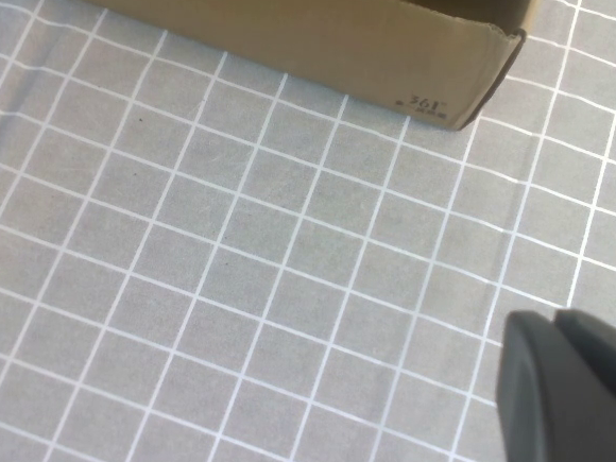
[INFO] estimated depth of the spot at (166, 267): 17 in.
[INFO] the box at (291, 30) camera depth: 16 in.
[INFO] farther from lens, the spot at (566, 324) or the spot at (580, 236): The spot at (580, 236).
[INFO] depth of the spot at (340, 152): 18 in.
[INFO] camera-to-spot at (271, 66) distance: 19 in.
